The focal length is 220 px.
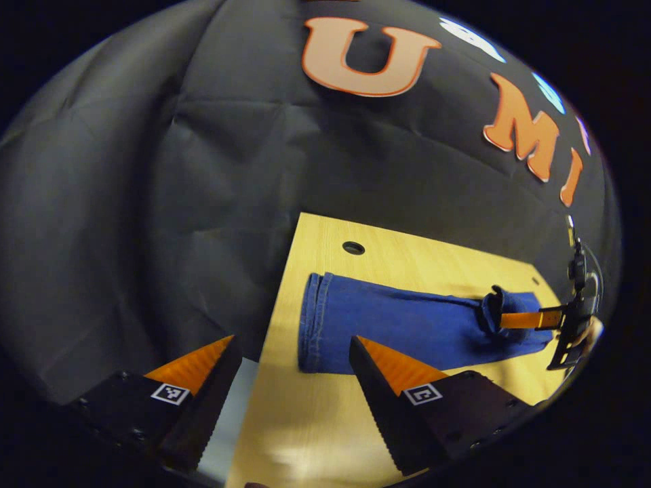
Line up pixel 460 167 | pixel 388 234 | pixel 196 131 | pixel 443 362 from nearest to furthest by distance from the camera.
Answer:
pixel 443 362, pixel 196 131, pixel 460 167, pixel 388 234

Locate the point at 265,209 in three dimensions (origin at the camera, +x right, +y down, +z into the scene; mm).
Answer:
(-157, -104, 551)

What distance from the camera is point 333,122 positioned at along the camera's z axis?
1.388ft

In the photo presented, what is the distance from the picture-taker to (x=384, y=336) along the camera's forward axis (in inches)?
11.78

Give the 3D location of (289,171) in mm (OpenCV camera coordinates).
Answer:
(-85, -203, 502)

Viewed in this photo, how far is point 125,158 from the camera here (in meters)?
0.225

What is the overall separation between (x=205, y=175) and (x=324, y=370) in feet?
1.626

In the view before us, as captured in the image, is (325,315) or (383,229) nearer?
(325,315)

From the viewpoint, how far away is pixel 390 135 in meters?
0.439

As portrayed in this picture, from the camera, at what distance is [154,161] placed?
1.020ft

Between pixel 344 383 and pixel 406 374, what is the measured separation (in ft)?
0.584

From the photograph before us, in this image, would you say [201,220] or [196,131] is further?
[201,220]

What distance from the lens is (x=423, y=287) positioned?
1.433 feet

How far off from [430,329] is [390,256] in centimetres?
23.5

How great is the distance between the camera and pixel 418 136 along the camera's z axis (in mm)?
430

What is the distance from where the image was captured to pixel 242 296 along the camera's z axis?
24.48 inches

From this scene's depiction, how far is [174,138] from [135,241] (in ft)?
0.888

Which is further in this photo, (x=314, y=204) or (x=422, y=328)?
(x=314, y=204)

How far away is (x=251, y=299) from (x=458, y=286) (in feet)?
1.990

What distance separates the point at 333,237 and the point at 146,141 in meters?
0.491

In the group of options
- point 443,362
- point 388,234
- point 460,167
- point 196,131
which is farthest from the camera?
point 388,234

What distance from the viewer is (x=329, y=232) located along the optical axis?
0.548 m

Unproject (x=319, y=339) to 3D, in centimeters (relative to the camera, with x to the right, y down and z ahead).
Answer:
(-0.5, 14.9, 27.4)
